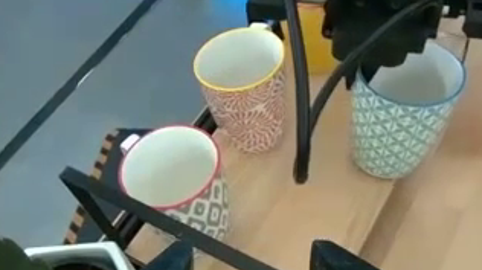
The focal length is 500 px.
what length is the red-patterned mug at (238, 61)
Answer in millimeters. Around 123 mm, longest side.
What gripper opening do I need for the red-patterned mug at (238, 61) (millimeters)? About 77 mm, judging by the image.
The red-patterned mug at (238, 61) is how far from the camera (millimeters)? Close to 485 mm.
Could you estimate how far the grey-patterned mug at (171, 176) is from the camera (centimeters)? Roughly 42.3 cm from the viewpoint.
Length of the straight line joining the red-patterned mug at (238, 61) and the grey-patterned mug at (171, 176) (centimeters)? I get 14.2 cm.
